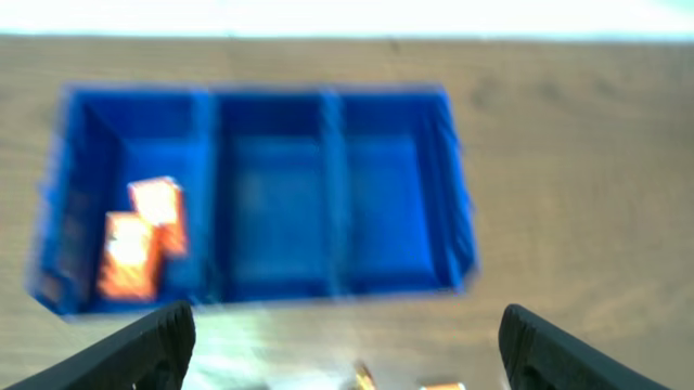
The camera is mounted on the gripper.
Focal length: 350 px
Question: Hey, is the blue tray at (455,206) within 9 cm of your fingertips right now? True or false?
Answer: False.

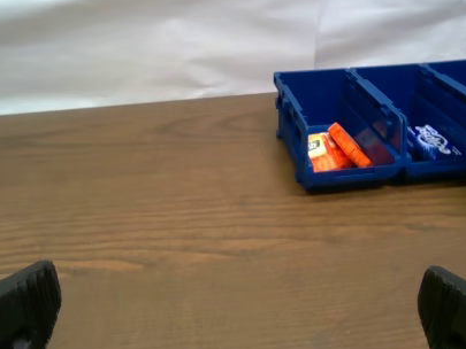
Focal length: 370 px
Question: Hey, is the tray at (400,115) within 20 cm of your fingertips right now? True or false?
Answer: False.

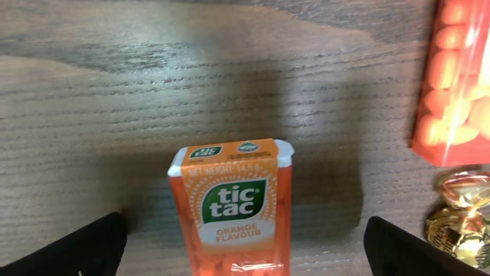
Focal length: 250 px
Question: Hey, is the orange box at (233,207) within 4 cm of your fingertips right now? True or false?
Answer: True.

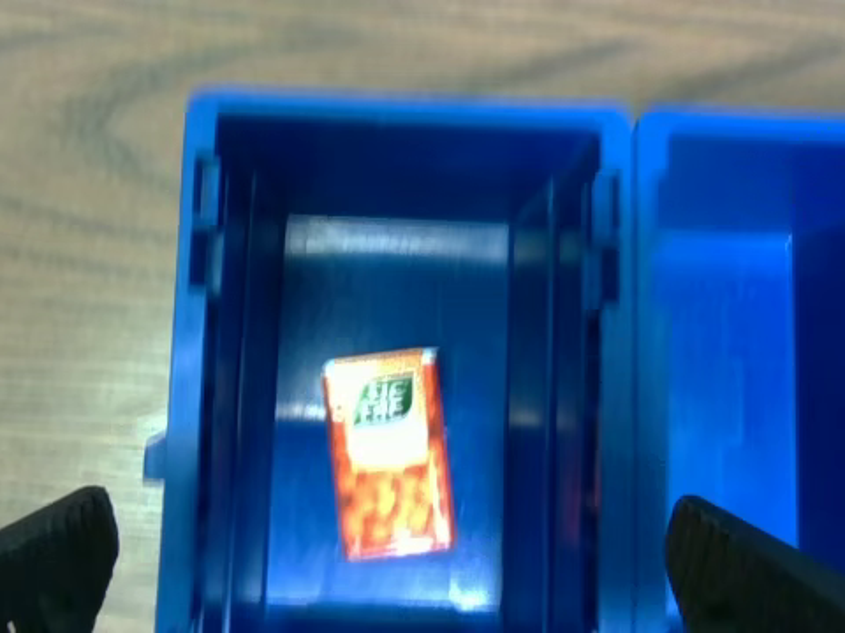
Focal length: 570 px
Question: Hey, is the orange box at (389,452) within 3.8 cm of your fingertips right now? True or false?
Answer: False.

